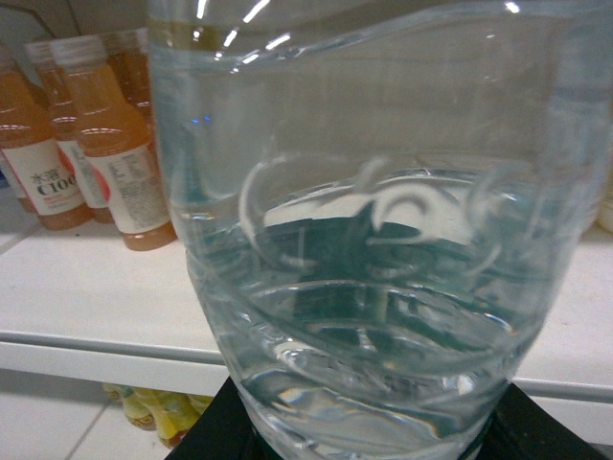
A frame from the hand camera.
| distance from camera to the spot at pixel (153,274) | 14 inches |
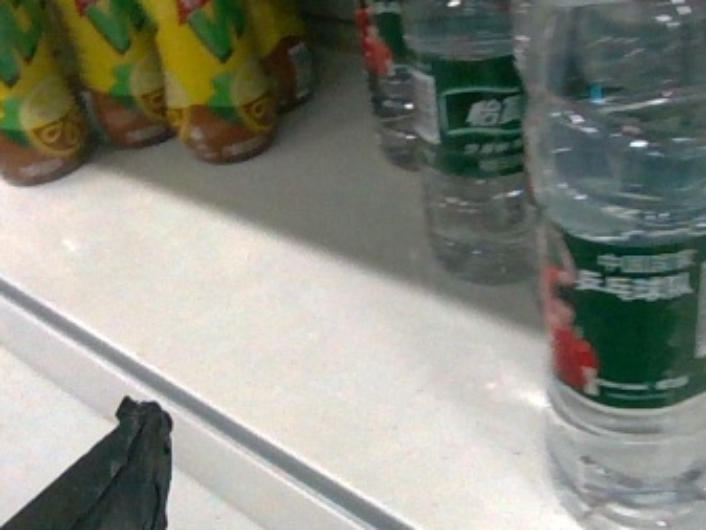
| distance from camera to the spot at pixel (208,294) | 17 inches |
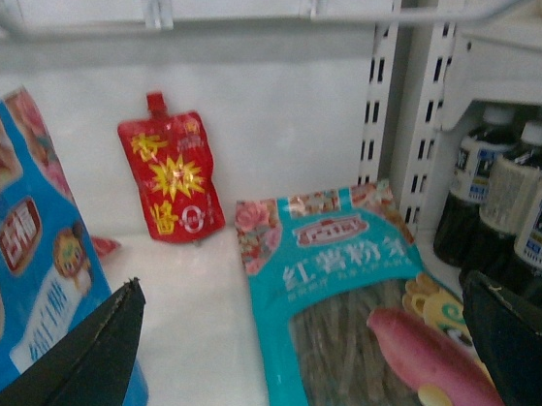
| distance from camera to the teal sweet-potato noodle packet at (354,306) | 13 inches |
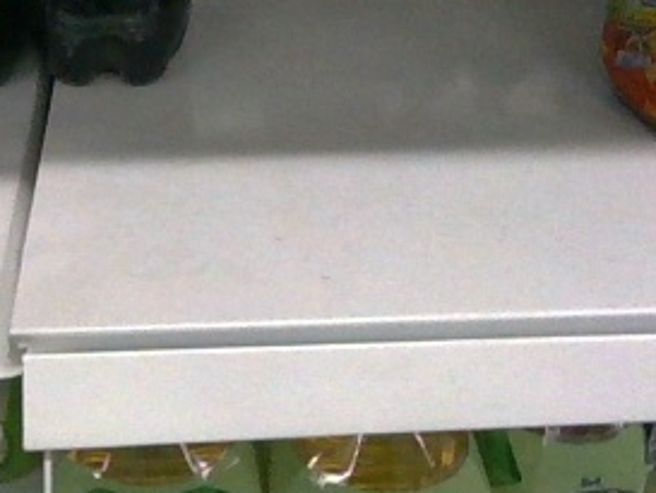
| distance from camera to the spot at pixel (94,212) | 14 inches |
